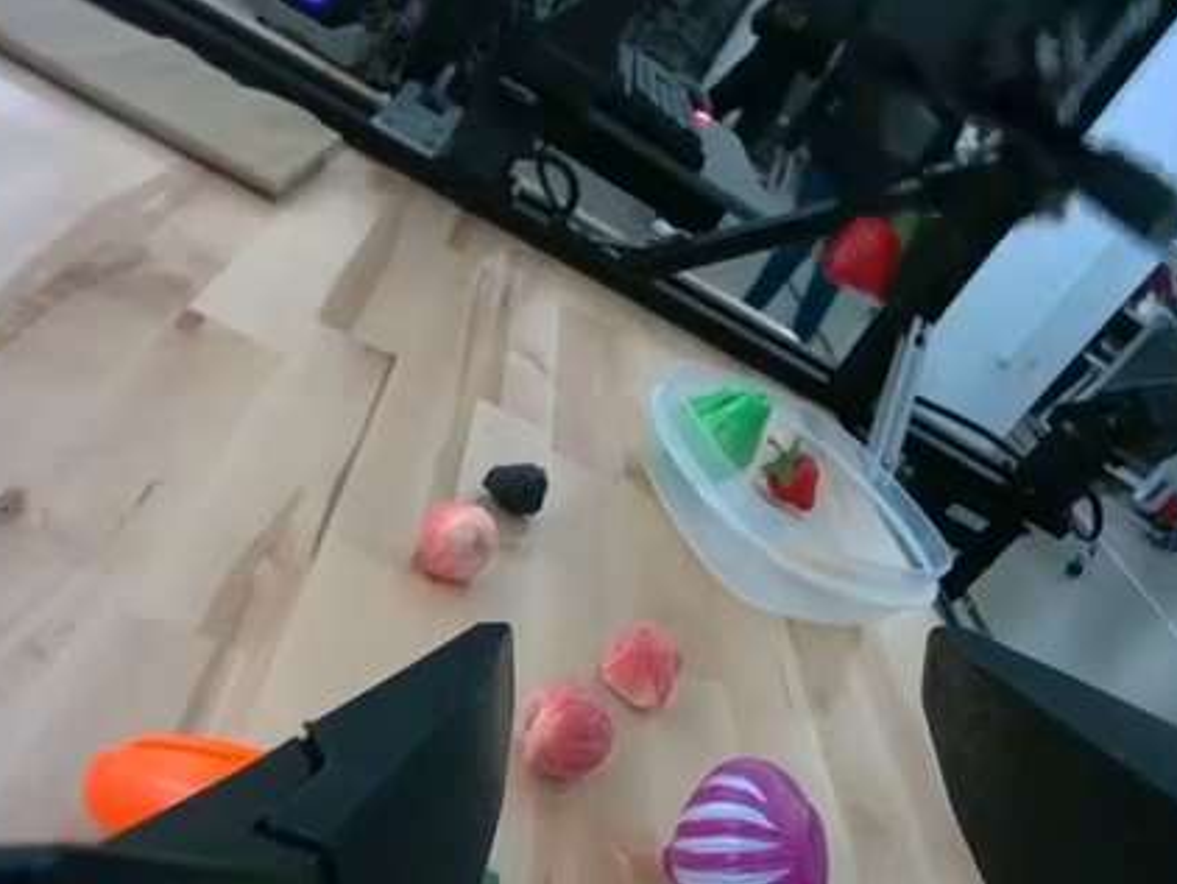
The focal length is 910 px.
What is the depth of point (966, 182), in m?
0.715
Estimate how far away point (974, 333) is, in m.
3.754
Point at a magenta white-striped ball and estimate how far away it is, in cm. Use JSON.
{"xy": [748, 860], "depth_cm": 26.2}
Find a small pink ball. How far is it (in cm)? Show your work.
Pixel: (567, 729)
Endpoints: (567, 684), (567, 779)
Size in the image = 779 - 684 = 95 px
Real size ≈ 3.0 cm
Depth = focal length · real size / size in the image = 910 · 3.0 / 95 = 28.7 cm
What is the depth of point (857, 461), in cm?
60.9
